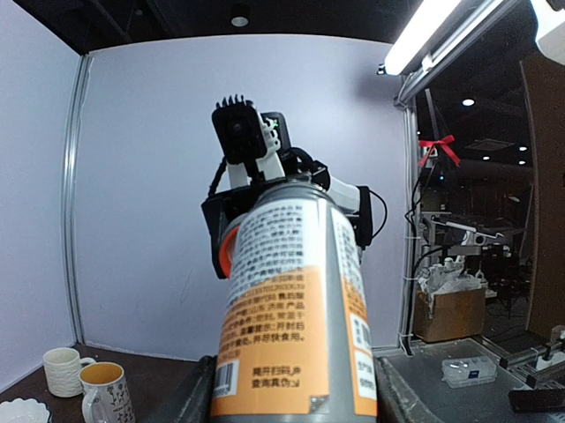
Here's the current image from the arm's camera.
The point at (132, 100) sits 0.773 m from the camera.
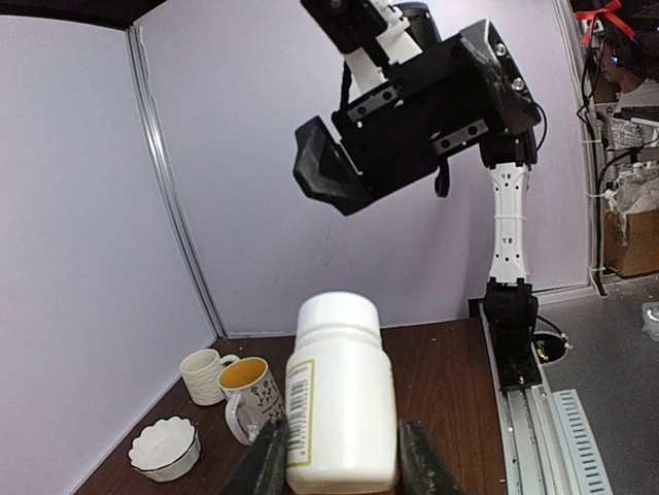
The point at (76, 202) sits 0.602 m from the camera.
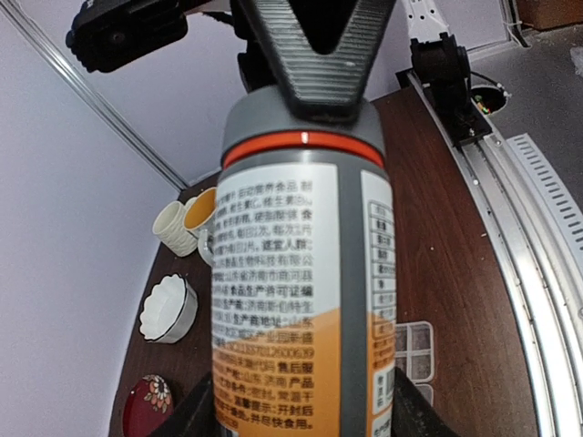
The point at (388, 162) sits 0.490 m from the camera.
